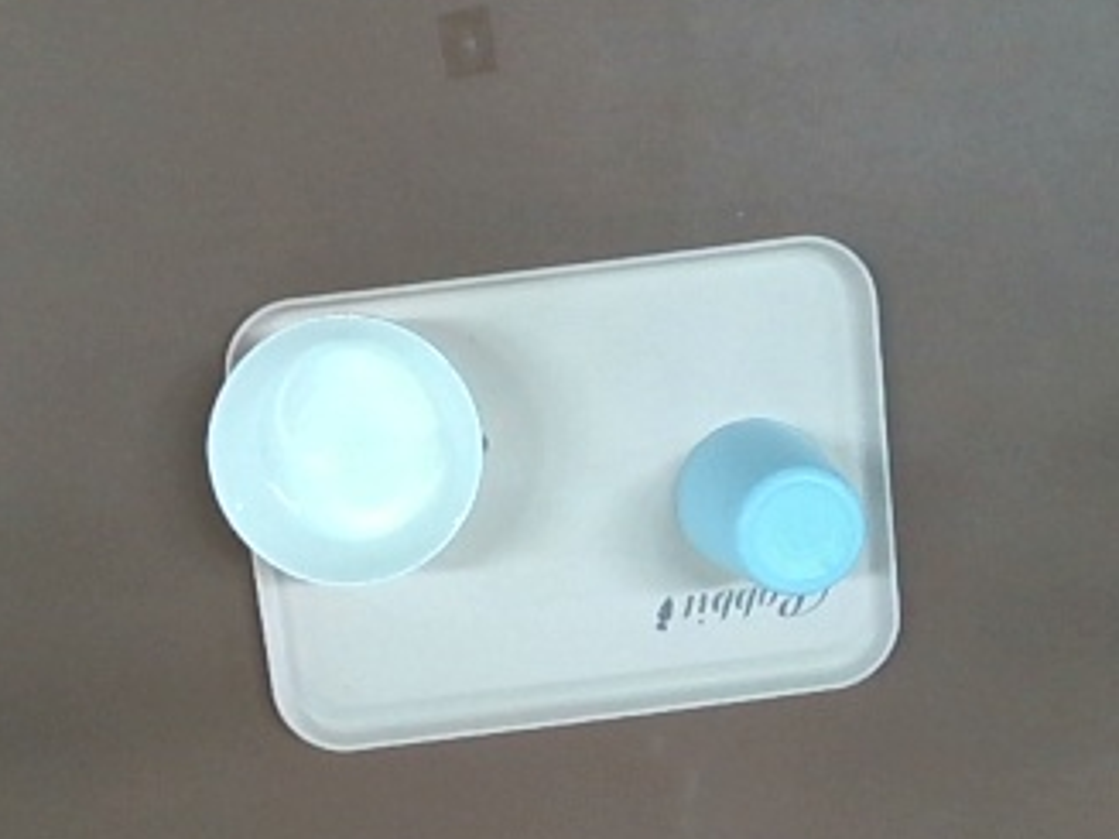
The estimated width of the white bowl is 118 millimeters.
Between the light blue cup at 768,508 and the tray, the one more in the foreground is the light blue cup.
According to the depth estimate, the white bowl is 612 millimeters from the camera.
